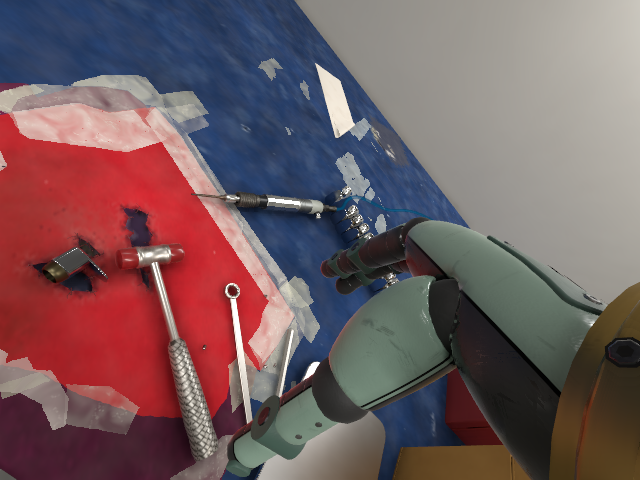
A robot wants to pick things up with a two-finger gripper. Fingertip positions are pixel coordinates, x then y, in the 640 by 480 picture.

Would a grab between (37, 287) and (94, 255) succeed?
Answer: Yes

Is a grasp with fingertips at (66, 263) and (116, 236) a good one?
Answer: No

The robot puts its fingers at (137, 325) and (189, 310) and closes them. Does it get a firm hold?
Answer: Yes

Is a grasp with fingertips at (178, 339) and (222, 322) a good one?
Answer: No

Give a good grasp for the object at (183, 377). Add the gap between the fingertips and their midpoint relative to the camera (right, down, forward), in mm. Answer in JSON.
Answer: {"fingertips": [[153, 351], [191, 339]], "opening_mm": 40, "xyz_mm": [-155, 112, 330]}

